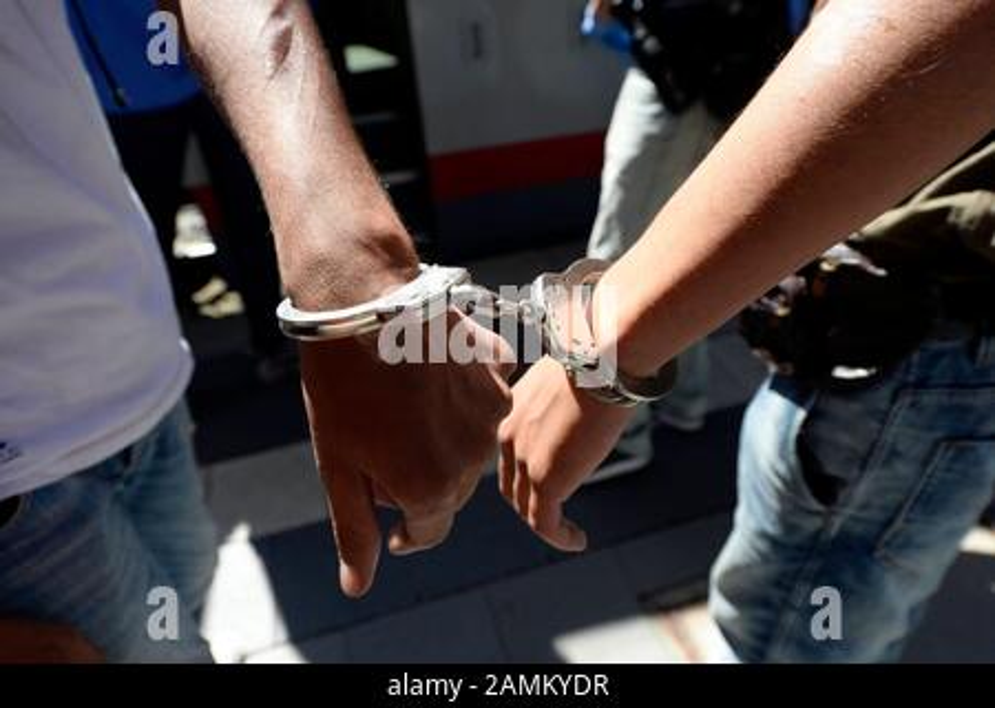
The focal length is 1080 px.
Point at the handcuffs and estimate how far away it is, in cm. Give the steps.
Location: (489, 304)
Opposite edges: (286, 299), (675, 361)
Size in pixels = √((675 − 286)² + (361 − 299)²) = 394 px
Physical size ≈ 19.0 cm
Depth = focal length × physical size ÷ size in pixels = 1080 × 19.0 ÷ 394 = 52.1 cm
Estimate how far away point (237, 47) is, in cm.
52.5
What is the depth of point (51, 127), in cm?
61.7
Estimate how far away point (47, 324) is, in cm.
61.8
